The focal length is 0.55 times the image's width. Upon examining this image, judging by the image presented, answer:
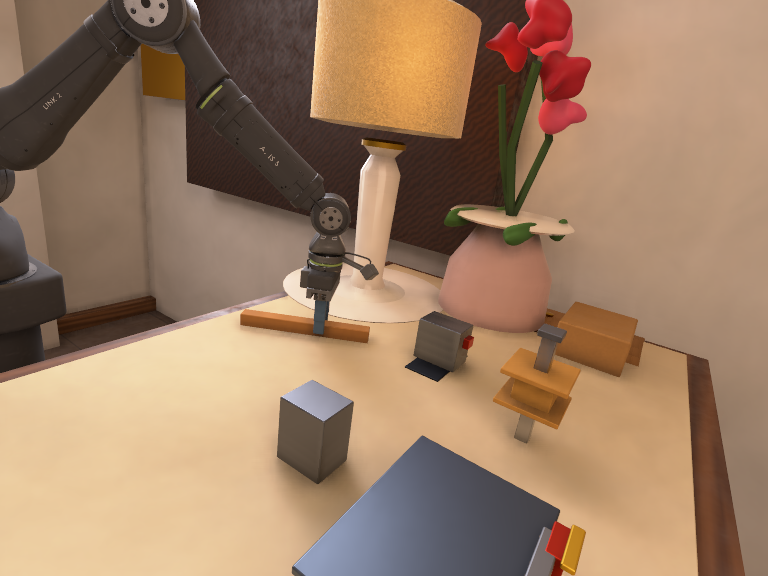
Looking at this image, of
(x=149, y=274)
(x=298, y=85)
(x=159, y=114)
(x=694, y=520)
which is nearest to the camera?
(x=694, y=520)

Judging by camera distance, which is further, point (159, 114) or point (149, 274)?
point (149, 274)

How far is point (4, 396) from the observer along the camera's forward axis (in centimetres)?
57.7

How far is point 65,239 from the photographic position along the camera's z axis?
7.040ft

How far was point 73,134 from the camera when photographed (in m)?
2.05

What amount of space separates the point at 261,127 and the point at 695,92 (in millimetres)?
1001

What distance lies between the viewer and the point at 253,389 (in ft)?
2.18

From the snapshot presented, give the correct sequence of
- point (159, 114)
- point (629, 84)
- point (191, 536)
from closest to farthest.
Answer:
point (191, 536)
point (629, 84)
point (159, 114)

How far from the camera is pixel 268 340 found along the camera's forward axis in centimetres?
82.0

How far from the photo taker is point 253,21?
1553 mm

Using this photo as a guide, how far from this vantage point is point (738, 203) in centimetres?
100.8

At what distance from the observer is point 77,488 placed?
0.46 m

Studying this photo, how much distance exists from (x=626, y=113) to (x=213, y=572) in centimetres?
125.8

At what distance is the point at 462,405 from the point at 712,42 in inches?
39.74

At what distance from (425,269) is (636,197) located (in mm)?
667

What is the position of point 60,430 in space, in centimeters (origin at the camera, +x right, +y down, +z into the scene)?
(-40.1, 17.7, 53.2)

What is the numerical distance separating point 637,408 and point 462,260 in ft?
1.56

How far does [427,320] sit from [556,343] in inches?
10.67

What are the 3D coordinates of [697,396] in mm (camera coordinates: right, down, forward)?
(628, 217, 861)

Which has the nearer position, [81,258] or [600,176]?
[600,176]

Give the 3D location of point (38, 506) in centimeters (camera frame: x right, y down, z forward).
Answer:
(-34.7, 22.0, 43.1)

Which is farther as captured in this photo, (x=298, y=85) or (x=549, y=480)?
(x=298, y=85)

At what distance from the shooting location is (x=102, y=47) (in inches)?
24.81
